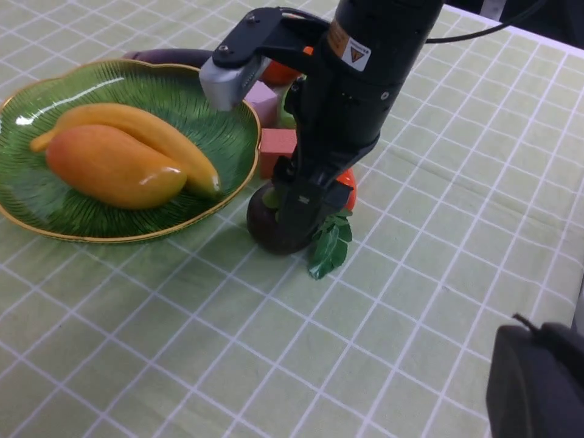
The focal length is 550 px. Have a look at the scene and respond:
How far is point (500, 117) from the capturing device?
635 mm

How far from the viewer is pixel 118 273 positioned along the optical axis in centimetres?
45.7

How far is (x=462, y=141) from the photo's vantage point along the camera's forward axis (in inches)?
23.62

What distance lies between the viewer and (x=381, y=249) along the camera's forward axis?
49.6 cm

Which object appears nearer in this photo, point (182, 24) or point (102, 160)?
point (102, 160)

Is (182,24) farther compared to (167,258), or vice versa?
(182,24)

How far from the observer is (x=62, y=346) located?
1.364 feet

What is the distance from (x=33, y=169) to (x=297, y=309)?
27.0cm

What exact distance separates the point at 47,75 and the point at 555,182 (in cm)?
55.1

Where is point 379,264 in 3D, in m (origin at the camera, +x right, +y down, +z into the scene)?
(0.078, 0.040, 0.486)

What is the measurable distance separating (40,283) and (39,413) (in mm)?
105

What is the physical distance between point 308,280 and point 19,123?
0.991ft

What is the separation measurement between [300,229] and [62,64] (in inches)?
14.62

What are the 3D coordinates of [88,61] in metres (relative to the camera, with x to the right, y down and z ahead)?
(-0.227, -0.177, 0.633)

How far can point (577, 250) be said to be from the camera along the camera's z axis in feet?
1.644

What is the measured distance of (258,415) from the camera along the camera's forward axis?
1.288 feet

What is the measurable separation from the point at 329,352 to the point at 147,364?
13.7cm

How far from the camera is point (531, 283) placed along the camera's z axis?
18.67 inches

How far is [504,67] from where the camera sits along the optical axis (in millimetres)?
709

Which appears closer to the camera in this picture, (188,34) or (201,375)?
(201,375)

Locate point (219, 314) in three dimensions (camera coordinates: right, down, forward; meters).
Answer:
(-0.058, 0.077, 0.445)
